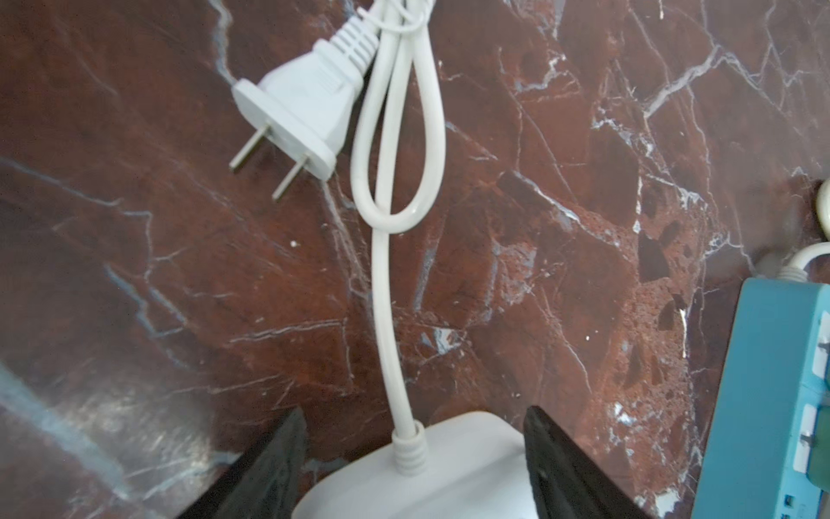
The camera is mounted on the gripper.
Query: Is the blue power strip left or right of the gripper, and by how much (cm)?
Result: right by 18.7cm
Query: Relative to where the hand is now, is the plug left or right?
Result: left
Query: Compute the up-down displacement of the plug from the gripper's pointing axis in the gripper's frame. (Unit: cm)
Result: up by 8.7cm
Query: Would the blue power strip remain out ahead of the end effector after it moves 5.4cm forward?
Result: no
